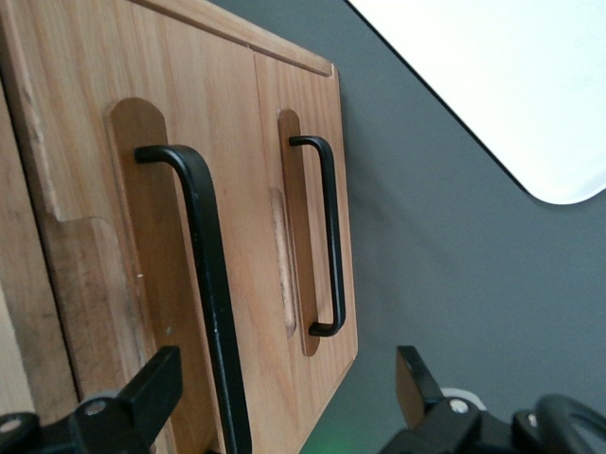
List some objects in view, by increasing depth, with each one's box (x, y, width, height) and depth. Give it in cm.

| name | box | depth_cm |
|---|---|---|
| wooden cabinet | [0, 0, 357, 453] | 21.4 |
| white panel | [350, 0, 256, 204] | 31.6 |

